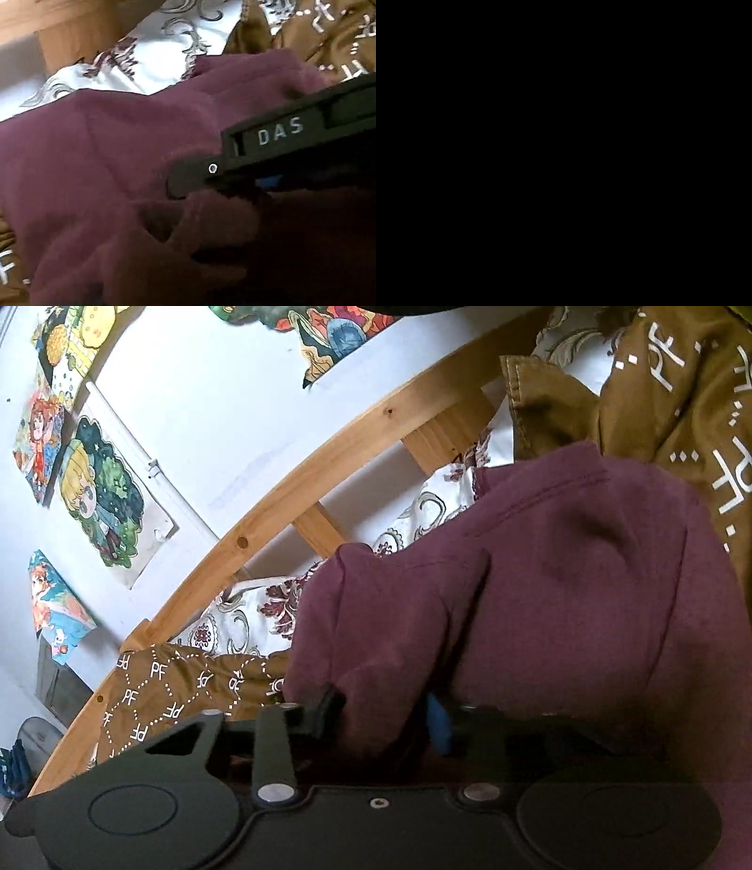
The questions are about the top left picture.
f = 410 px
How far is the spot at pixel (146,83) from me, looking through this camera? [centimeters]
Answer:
42.3 centimeters
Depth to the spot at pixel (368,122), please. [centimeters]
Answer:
11.1 centimeters
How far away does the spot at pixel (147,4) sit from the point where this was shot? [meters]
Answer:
0.541 meters
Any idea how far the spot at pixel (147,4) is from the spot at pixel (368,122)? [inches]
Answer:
19.1 inches
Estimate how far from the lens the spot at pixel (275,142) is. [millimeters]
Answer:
136 millimeters
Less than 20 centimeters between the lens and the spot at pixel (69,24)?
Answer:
No
